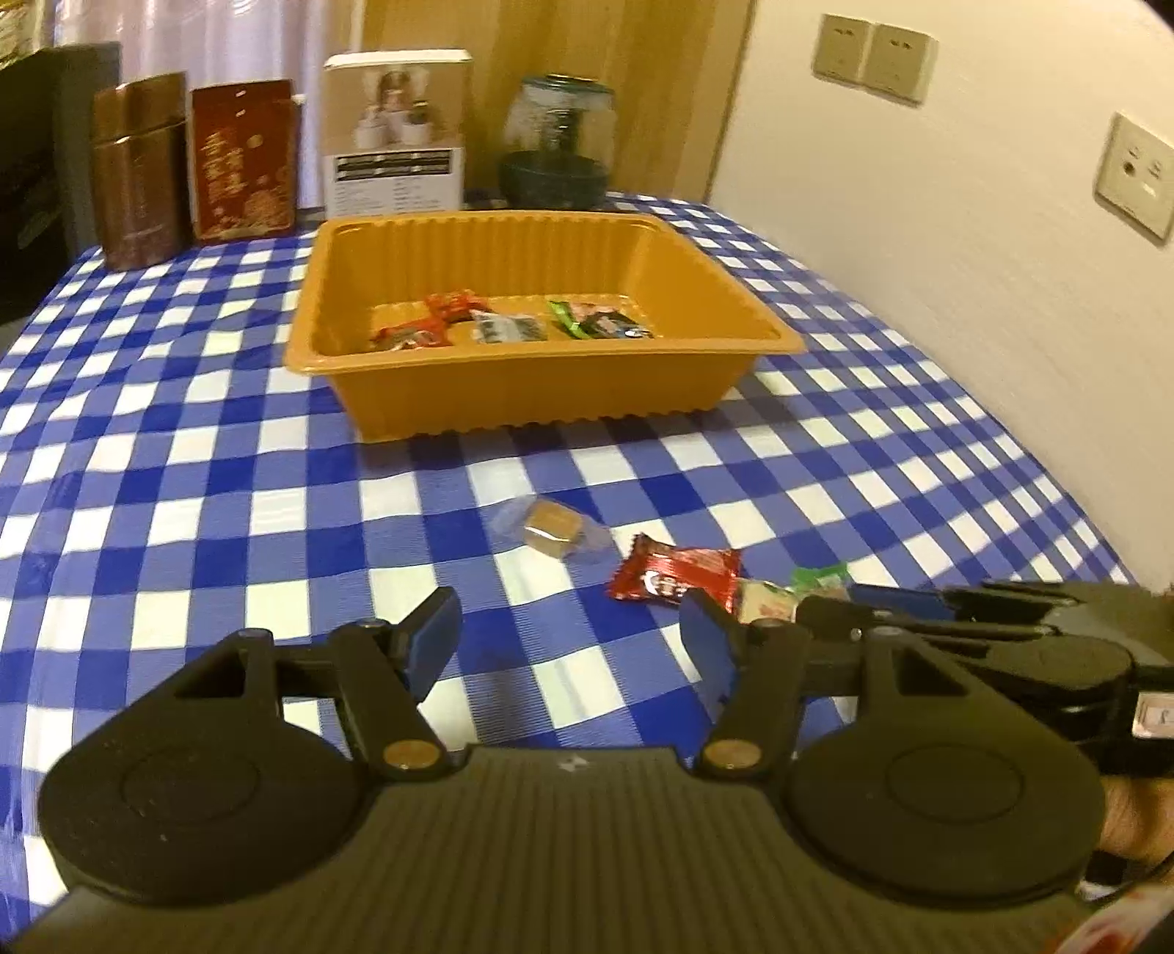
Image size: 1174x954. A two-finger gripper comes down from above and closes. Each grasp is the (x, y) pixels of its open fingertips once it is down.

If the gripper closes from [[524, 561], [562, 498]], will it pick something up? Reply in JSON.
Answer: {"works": true}

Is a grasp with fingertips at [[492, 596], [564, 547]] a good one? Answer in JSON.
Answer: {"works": false, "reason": "finger_hits_object"}

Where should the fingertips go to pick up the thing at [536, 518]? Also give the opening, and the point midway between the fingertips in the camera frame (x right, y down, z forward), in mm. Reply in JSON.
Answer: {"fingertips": [[535, 565], [567, 500]], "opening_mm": 43, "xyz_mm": [-9, 30, 246]}

